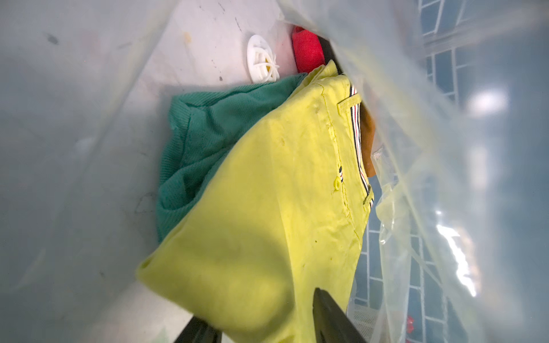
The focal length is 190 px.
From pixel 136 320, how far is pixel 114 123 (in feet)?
0.325

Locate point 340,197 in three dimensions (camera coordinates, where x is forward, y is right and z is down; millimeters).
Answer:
(241, 91, 16)

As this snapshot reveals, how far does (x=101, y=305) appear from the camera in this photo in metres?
0.092

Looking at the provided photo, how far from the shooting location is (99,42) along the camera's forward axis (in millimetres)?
93

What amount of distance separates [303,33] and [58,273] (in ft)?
1.004

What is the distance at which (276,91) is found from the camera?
0.191 meters

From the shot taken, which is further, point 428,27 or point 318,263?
point 428,27

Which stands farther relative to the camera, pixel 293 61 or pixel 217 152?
pixel 293 61

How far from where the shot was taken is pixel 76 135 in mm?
86

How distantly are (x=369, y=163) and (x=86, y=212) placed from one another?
351 millimetres

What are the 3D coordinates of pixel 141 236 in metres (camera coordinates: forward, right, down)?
(0.108, -0.071, 0.028)

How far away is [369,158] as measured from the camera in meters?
0.316

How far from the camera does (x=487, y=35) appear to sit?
0.470 meters

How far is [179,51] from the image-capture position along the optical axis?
0.415 ft

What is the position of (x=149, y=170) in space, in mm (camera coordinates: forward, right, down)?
(111, -69, -7)

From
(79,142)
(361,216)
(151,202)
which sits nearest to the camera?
(79,142)

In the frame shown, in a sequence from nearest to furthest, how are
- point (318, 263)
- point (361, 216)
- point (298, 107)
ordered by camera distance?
point (298, 107), point (318, 263), point (361, 216)

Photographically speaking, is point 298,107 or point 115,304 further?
point 298,107

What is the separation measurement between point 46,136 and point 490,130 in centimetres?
73.5

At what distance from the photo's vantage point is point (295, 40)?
0.256 m

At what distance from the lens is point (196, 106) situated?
0.431 feet

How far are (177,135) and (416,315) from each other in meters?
0.688

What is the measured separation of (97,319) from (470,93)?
0.763 m
